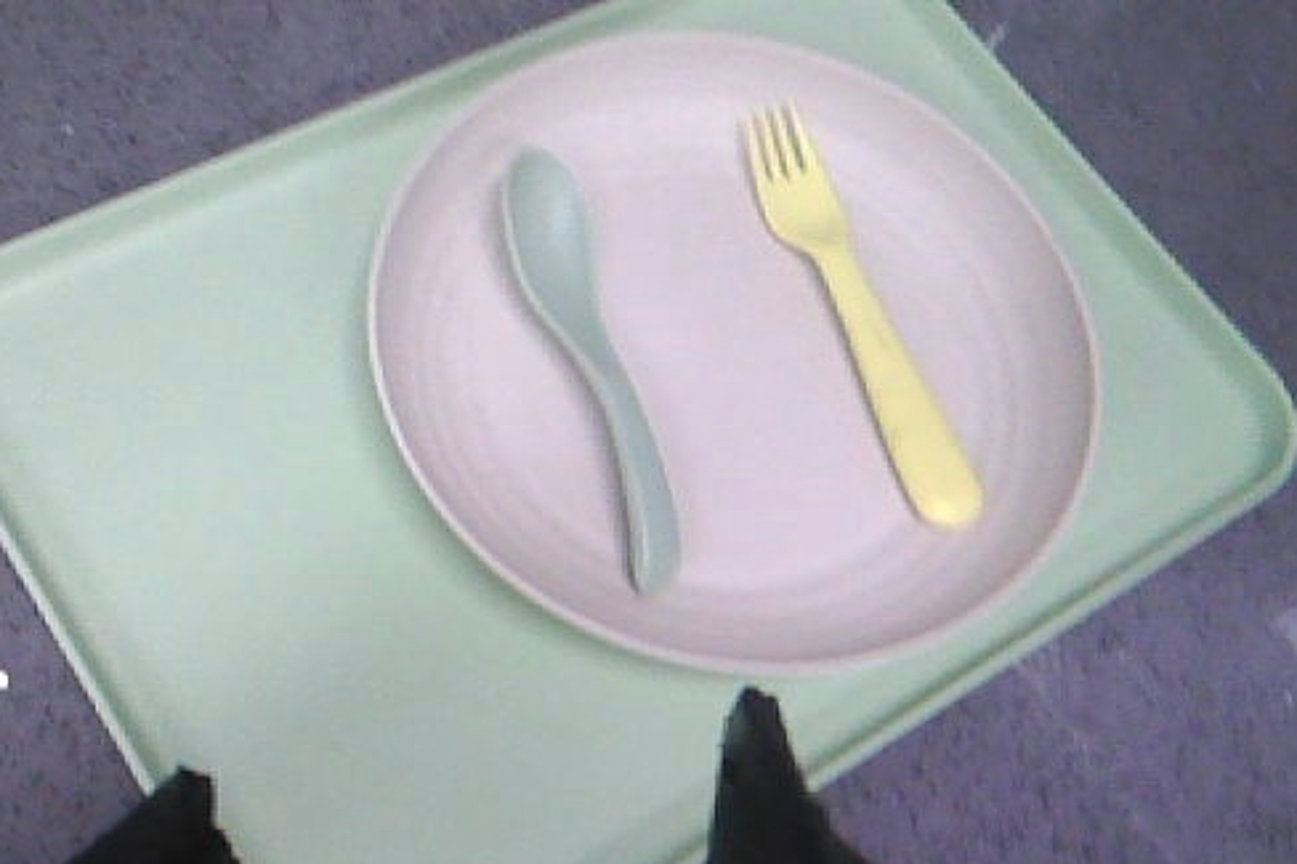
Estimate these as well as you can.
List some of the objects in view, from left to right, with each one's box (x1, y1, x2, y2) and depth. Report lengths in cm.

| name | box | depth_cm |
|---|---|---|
| pink plate | [369, 32, 1098, 673] | 39.8 |
| light blue spoon | [502, 149, 680, 595] | 42.1 |
| yellow fork | [747, 106, 983, 529] | 44.4 |

